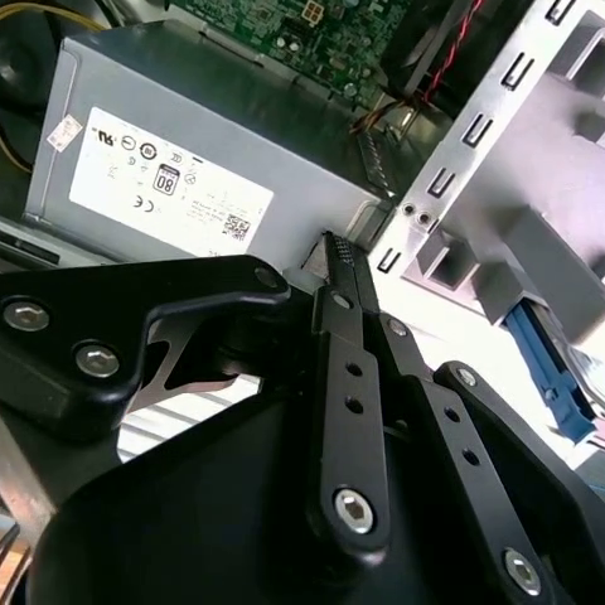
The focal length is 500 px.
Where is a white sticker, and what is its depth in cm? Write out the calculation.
Pixel: (139, 179)
Edge pixels: (81, 153), (253, 233)
Apparent size = √((253 - 81)² + (233 - 153)²) = 190 px
True size ≈ 7.6 cm
Distance = focal length · true size / apparent size = 500 · 7.6 / 190 = 20.0 cm
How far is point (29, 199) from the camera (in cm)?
21.1
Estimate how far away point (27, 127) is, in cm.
32.4
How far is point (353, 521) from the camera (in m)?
0.064
